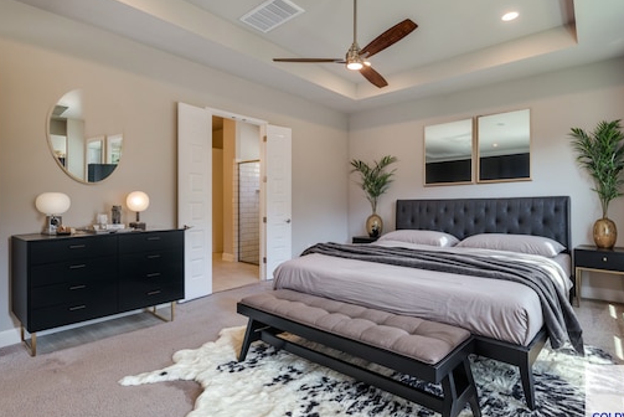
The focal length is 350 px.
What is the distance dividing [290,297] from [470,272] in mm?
1427

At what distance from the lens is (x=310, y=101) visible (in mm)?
5903

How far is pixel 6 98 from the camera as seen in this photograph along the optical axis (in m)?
3.13

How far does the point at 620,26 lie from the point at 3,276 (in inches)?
244

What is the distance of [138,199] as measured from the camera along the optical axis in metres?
3.77

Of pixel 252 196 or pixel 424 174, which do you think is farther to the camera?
pixel 252 196

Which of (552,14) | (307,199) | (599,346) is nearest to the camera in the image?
(599,346)

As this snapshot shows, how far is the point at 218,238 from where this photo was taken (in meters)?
7.88

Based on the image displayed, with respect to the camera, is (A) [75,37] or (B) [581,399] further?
(A) [75,37]

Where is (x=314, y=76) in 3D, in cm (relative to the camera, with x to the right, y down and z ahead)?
(5, -194, 502)

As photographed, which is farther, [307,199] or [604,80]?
[307,199]

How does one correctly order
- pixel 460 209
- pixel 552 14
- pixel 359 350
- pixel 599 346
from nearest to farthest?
1. pixel 359 350
2. pixel 599 346
3. pixel 552 14
4. pixel 460 209

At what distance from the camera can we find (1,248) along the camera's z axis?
3158mm

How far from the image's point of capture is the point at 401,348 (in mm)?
1859

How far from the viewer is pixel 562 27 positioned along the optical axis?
3677 millimetres

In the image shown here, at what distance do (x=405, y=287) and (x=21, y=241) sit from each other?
3095 mm

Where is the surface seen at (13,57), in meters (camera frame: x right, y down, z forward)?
(-2.60, -1.32, 3.14)

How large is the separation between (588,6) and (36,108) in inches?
199

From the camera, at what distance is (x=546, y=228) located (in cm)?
428

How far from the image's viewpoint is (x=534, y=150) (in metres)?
4.52

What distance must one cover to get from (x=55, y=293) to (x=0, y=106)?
167 centimetres

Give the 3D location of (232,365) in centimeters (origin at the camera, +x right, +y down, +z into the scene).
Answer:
(-58, 117, 265)

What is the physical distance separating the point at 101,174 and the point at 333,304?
281 cm
